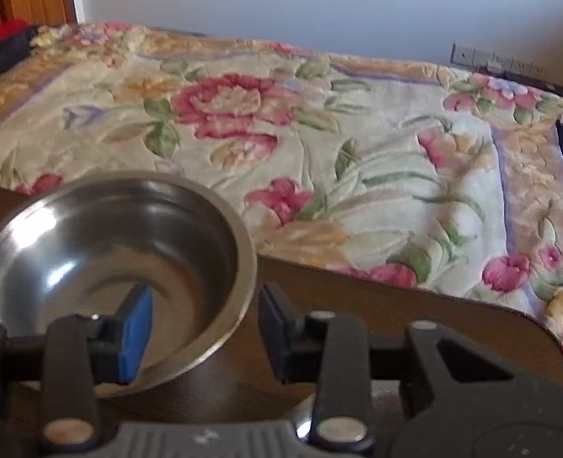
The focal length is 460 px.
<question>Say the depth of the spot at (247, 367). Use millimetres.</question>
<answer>Around 192 mm</answer>
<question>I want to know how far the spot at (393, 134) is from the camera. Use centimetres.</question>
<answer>Around 84.7 cm</answer>
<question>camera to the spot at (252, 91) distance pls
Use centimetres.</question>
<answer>Around 94.0 cm</answer>
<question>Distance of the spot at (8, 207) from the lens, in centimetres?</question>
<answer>Around 26.2 cm</answer>
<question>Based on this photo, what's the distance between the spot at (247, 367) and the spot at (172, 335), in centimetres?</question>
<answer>Around 3.8 cm</answer>
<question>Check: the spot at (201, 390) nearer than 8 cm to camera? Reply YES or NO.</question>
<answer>NO</answer>
